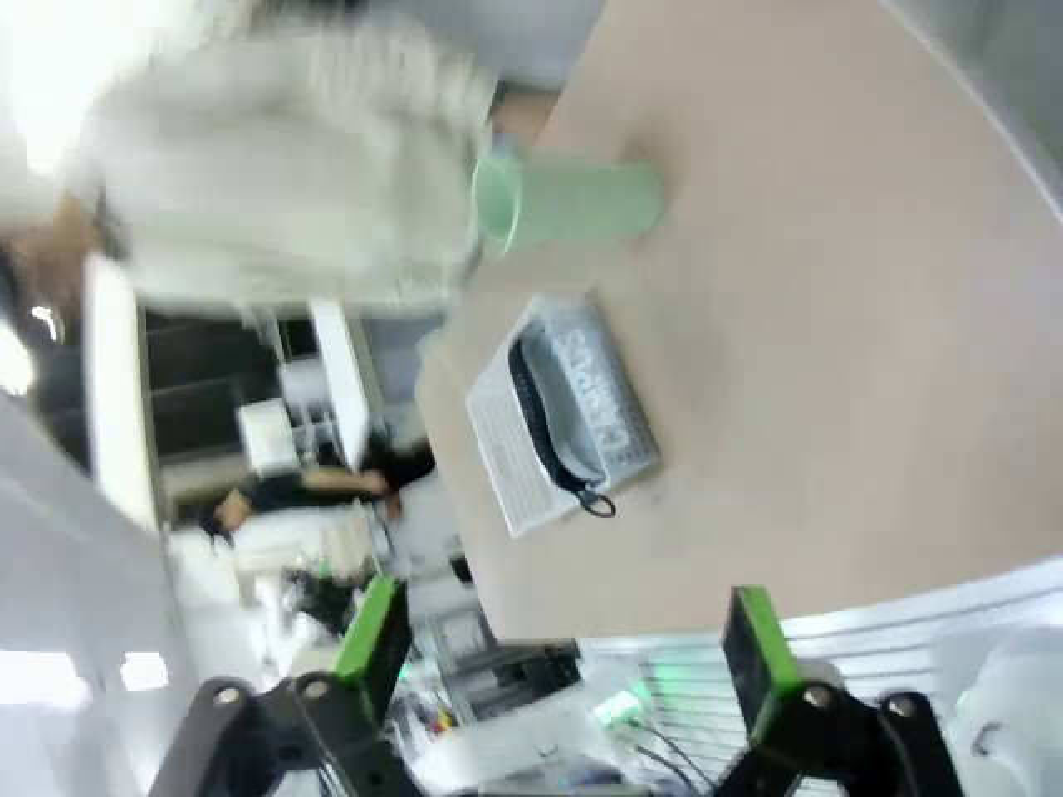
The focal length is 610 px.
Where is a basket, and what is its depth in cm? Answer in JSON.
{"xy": [502, 439], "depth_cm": 78.0}
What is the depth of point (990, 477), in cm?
29.5
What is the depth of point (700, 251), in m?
0.476
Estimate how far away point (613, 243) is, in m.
0.566
